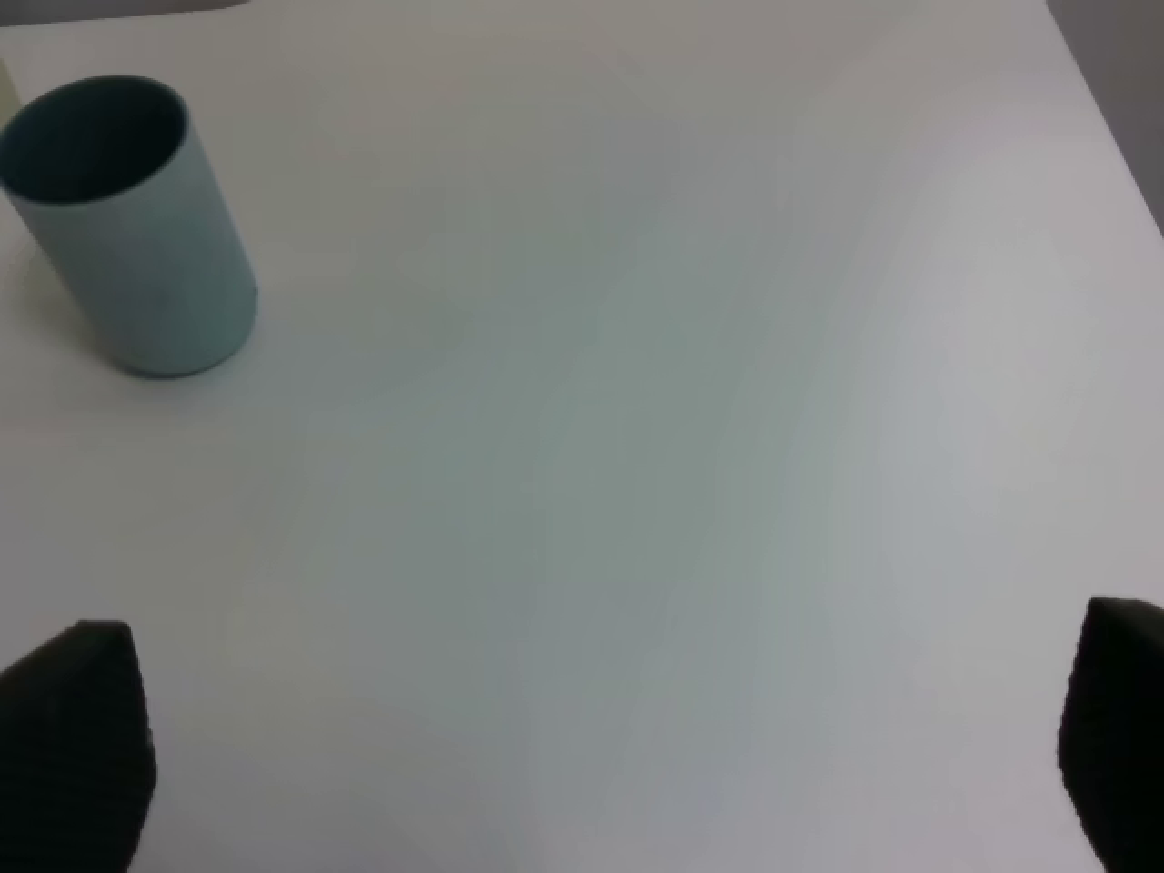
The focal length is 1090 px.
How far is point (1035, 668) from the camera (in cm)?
35.5
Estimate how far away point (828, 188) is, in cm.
49.3
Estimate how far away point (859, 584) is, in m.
0.375
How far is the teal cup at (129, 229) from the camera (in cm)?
37.9
